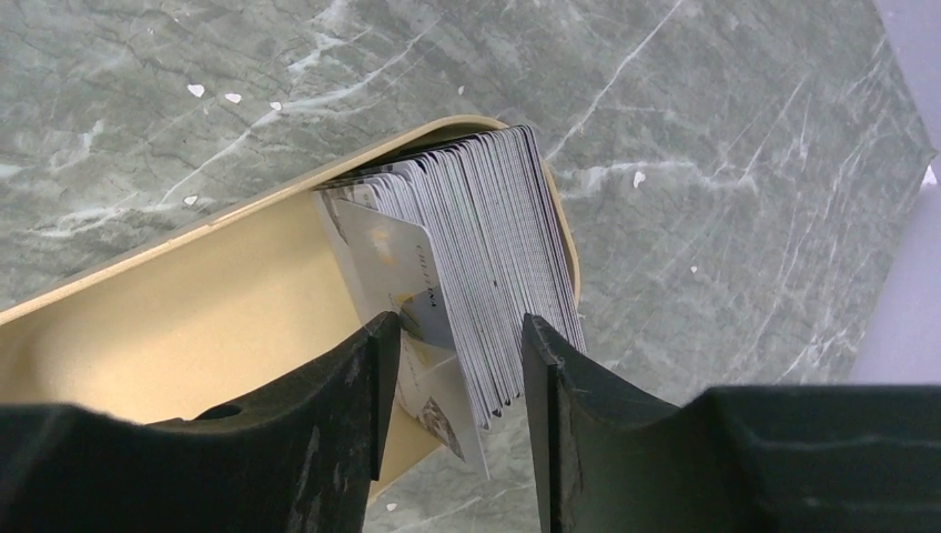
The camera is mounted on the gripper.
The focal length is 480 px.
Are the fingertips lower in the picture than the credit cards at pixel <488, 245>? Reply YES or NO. YES
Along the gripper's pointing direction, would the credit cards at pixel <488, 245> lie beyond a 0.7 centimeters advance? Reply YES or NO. YES
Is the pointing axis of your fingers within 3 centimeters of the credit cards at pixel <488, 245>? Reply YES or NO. YES
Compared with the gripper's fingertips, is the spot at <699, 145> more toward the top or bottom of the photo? top
